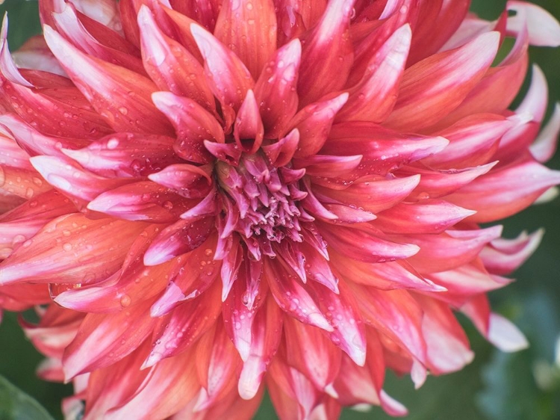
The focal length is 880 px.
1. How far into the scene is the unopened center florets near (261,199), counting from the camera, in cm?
24.3cm
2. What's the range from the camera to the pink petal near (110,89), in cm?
23.3cm
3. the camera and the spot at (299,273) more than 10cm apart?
yes
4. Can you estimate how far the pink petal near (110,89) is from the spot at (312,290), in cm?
8.4cm
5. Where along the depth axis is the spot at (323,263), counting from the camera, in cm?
25.6cm
